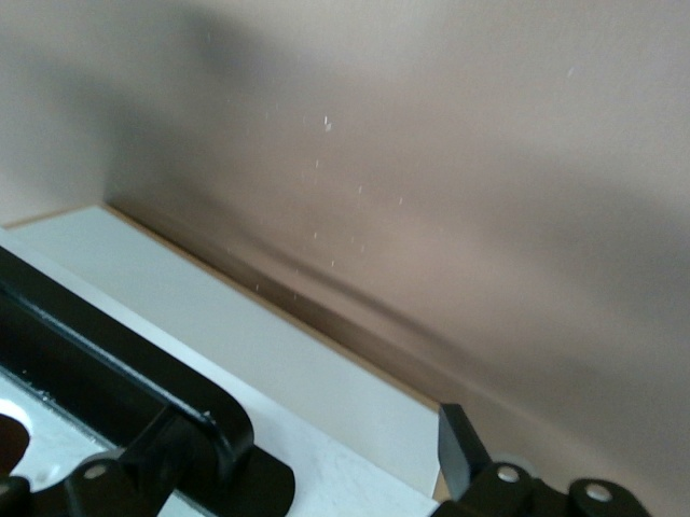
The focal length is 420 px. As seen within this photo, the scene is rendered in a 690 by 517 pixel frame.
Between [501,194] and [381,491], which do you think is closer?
[381,491]

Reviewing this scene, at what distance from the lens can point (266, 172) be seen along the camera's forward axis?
273 millimetres

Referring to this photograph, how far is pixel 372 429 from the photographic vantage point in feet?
0.785

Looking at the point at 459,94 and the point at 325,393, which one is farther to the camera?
the point at 325,393

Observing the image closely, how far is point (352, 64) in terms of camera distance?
0.226 meters

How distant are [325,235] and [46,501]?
197 millimetres

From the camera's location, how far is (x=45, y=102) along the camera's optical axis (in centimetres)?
33.0

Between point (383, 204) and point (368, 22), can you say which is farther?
point (383, 204)

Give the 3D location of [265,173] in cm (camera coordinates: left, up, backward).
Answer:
(5.4, 5.7, -27.4)

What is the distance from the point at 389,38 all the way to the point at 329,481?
21.7 centimetres

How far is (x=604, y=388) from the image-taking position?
0.238 metres

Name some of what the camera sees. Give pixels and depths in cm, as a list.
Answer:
- panel (217, 322): 27.0 cm

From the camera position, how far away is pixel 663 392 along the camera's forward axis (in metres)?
0.226

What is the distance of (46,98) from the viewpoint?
1.075ft

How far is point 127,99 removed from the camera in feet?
0.973

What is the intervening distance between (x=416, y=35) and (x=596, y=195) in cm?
12.0

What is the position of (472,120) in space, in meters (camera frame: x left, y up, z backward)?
(-0.064, 0.072, -0.213)

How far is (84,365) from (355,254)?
16.3cm
